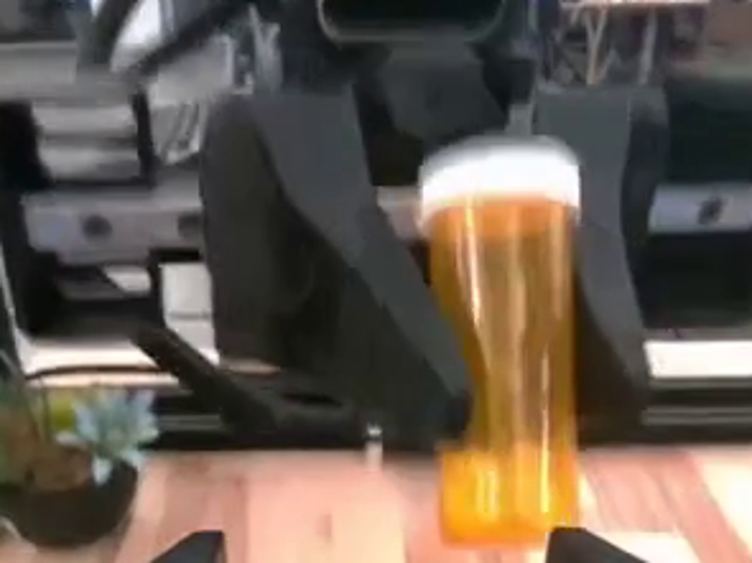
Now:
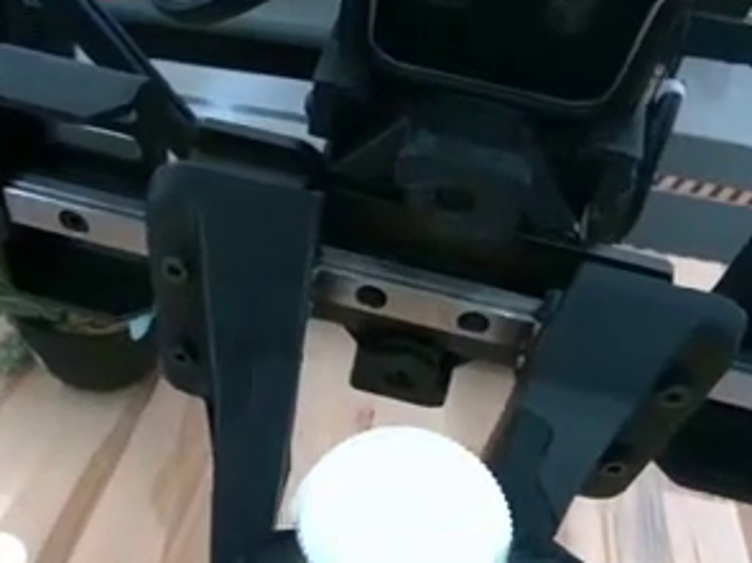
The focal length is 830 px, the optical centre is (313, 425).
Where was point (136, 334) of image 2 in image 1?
[101, 480]
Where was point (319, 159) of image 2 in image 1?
moved
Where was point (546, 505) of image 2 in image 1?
moved
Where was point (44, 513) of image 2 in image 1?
out of view
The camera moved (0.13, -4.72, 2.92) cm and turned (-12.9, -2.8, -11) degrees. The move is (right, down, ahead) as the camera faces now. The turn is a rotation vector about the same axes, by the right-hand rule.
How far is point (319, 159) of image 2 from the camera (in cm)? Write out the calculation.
In image 1: it moved, so can't triangulate
Estimated depth ≈ 14.6 cm
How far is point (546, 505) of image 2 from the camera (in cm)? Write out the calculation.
In image 1: it moved, so can't triangulate
Estimated depth ≈ 12.5 cm
